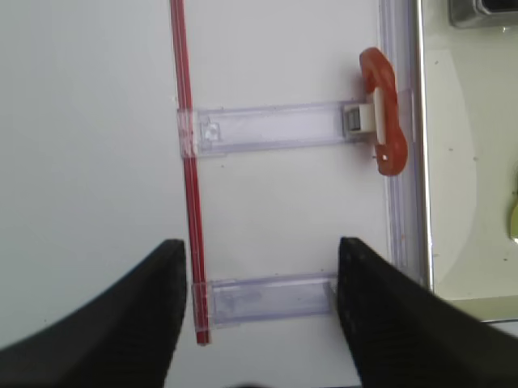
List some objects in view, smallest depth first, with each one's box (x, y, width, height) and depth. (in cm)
1. red handle: [359, 48, 49, 127], 27.3 cm
2. red strip: [170, 0, 40, 345], 31.4 cm
3. clear plastic strip: [380, 0, 49, 285], 31.8 cm
4. clear plastic strip: [178, 101, 189, 57], 32.0 cm
5. beige tray: [422, 0, 96, 320], 32.3 cm
6. clear plastic strip: [193, 273, 143, 58], 33.2 cm

